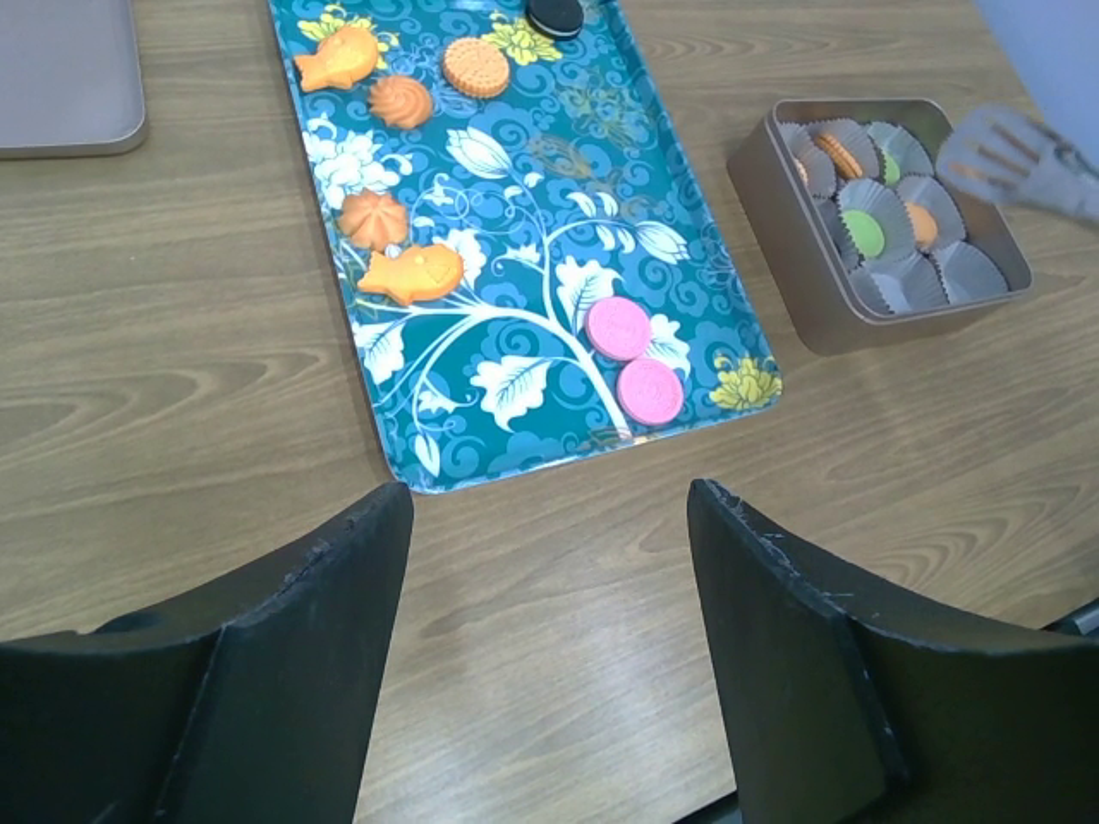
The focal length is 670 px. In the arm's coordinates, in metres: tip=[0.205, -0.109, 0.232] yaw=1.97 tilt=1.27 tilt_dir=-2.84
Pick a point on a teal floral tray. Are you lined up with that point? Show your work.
Teal floral tray: at (558, 184)
Spot straight below the gripper: (433, 603)
Error right in the picture ≈ 0.070 m
Error up in the picture ≈ 0.281 m
Picture right, in the arm's axes = (cos(yaw), sin(yaw)) = (cos(1.97), sin(1.97)) = (-0.389, 0.921)
Picture up, in the arm's axes = (-sin(yaw), cos(yaw)) = (-0.921, -0.389)
Move = error right × picture right + error up × picture up = 0.070 × (-0.389, 0.921) + 0.281 × (-0.921, -0.389) = (-0.286, -0.045) m
Goal = tip + move = (0.205, -0.109) + (-0.286, -0.045) = (-0.081, -0.154) m
Distance to move = √((-0.286)² + (-0.045)²) = 0.290 m
Lined up (within 0.02 m)? 0.290 ≥ 0.02, so no
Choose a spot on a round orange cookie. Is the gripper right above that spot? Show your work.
Round orange cookie: at (474, 67)
Spot straight below the gripper: (433, 603)
Error right in the picture ≈ 0.006 m
Error up in the picture ≈ 0.356 m
Picture right, in the arm's axes = (cos(yaw), sin(yaw)) = (cos(1.97), sin(1.97)) = (-0.389, 0.921)
Picture up, in the arm's axes = (-sin(yaw), cos(yaw)) = (-0.921, -0.389)
Move = error right × picture right + error up × picture up = 0.006 × (-0.389, 0.921) + 0.356 × (-0.921, -0.389) = (-0.330, -0.133) m
Goal = tip + move = (0.205, -0.109) + (-0.330, -0.133) = (-0.125, -0.242) m
Distance to move = √((-0.330)² + (-0.133)²) = 0.356 m
Lined up (within 0.02 m)? 0.356 ≥ 0.02, so no
